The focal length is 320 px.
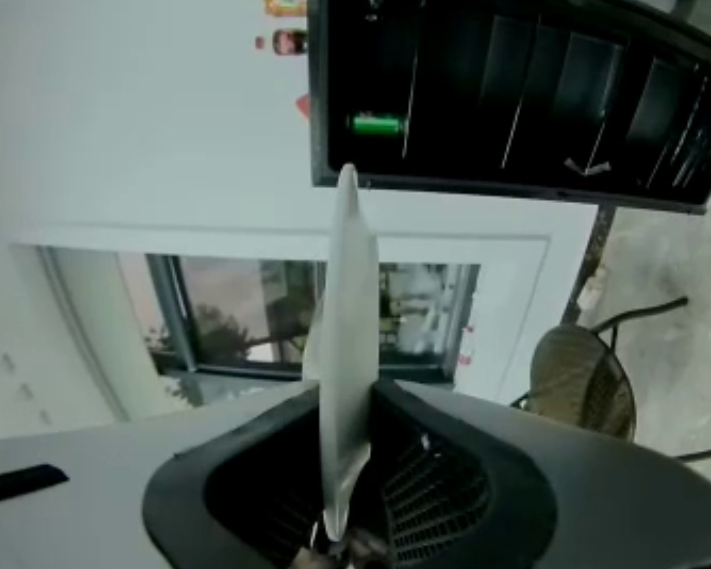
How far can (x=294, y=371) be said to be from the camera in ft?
5.632

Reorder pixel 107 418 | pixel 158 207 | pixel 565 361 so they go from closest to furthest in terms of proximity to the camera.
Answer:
1. pixel 565 361
2. pixel 158 207
3. pixel 107 418

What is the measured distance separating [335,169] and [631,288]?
3.395ft

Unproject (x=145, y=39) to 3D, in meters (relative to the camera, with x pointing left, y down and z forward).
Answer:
(0.546, -0.601, 0.587)

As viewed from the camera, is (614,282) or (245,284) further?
(245,284)

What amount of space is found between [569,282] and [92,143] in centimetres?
168.8

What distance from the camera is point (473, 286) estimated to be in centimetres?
140.1

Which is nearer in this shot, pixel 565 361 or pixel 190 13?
pixel 190 13

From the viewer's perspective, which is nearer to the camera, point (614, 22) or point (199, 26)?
point (614, 22)

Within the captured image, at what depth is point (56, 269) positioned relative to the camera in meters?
1.316

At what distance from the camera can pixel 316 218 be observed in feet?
3.074

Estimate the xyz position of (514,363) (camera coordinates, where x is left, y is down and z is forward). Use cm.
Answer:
(-65.3, 34.3, 128.2)

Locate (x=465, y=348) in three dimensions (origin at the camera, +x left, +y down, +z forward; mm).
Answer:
(-502, 303, 1469)

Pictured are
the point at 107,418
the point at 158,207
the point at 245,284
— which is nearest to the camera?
the point at 158,207

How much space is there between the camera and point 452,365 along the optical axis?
5.343 ft

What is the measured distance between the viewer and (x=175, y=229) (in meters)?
0.977

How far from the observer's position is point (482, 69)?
23.74 inches

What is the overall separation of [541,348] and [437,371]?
93.6 centimetres

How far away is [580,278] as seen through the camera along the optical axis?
1.066 meters

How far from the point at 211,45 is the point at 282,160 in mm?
341

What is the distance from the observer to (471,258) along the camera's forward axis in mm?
1015

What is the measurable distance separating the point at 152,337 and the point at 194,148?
1238 millimetres

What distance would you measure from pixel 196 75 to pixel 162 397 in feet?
6.044
